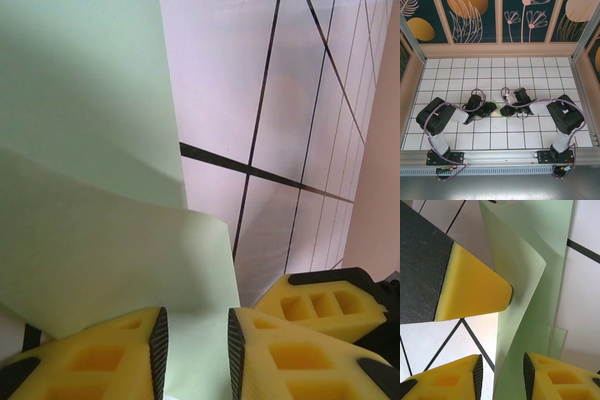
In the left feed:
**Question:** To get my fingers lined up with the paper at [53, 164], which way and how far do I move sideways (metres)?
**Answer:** left 0.029

